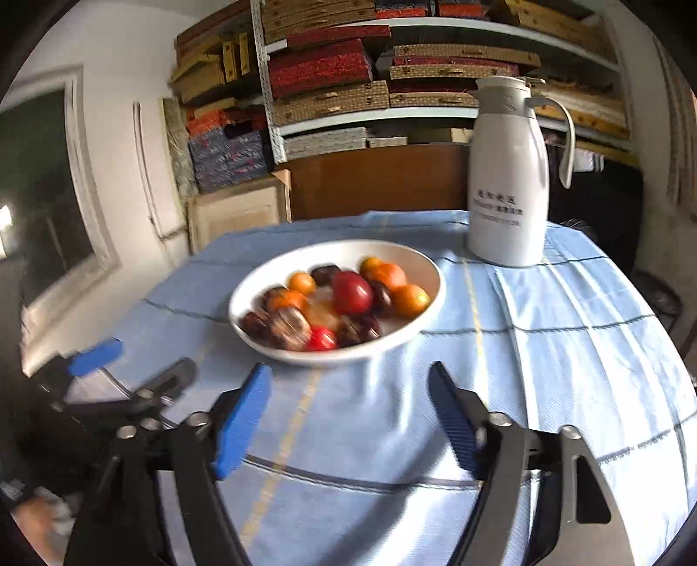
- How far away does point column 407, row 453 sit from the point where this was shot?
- ~173 millimetres
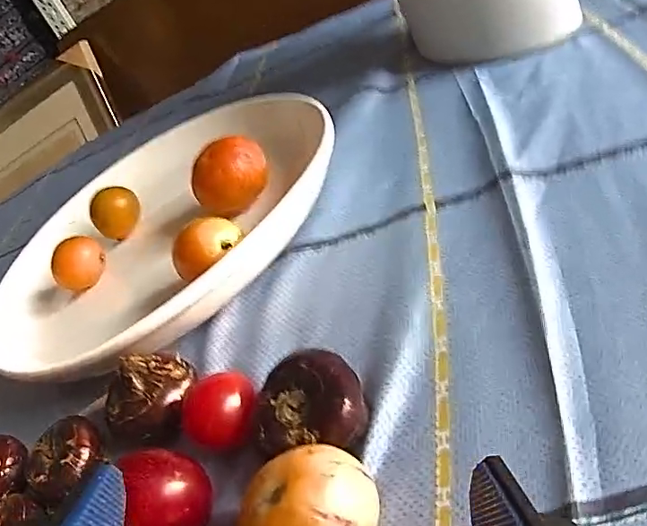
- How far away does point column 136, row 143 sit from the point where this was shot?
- ~573 millimetres
